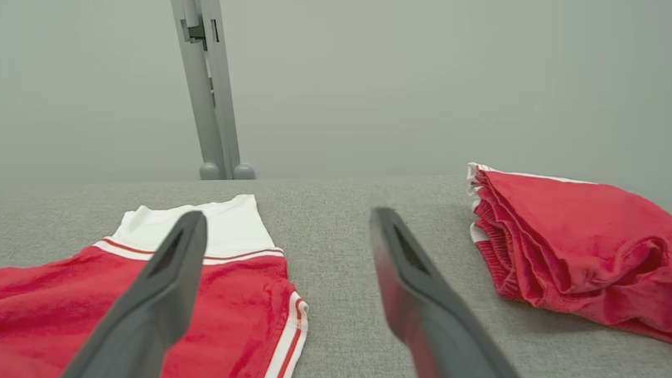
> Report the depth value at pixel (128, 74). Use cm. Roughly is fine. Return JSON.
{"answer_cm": 68}
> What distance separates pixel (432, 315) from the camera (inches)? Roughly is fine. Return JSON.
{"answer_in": 3}
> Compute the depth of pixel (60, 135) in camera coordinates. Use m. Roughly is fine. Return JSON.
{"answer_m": 0.73}
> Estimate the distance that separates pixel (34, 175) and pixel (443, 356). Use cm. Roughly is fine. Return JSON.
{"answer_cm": 95}
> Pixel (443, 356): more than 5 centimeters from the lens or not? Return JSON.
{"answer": true}
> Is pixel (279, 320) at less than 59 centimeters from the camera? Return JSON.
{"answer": true}
